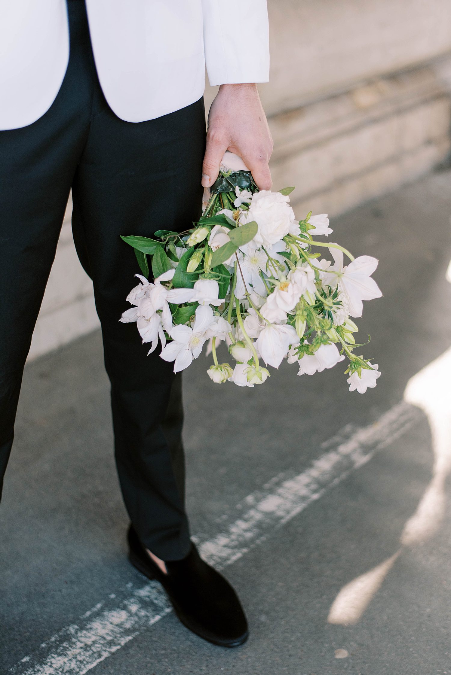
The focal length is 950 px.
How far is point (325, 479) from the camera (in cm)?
173.8
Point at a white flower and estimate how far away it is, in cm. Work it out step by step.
Pixel: (154, 303)
Opposite edges: (123, 323), (175, 271)
Span in pixels = √((175 - 123)² + (323 - 271)²) = 74 px
Physical span ≈ 8.7 cm
Distance = focal length · physical span / span in pixels = 950 · 8.7 / 74 = 111.7 cm
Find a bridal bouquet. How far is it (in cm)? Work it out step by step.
Pixel: (252, 289)
Opposite edges: (124, 240), (359, 315)
Span in pixels = √((359 - 124)² + (315 - 240)²) = 247 px
Physical span ≈ 29.5 cm
Distance = focal length · physical span / span in pixels = 950 · 29.5 / 247 = 113.5 cm
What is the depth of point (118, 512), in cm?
164.9
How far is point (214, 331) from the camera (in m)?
1.141
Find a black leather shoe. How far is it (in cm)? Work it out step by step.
Pixel: (196, 594)
Opposite edges: (127, 534), (246, 638)
Span in pixels = √((246 - 127)² + (638 - 534)²) = 158 px
Physical span ≈ 23.5 cm
Distance = focal length · physical span / span in pixels = 950 · 23.5 / 158 = 141.3 cm
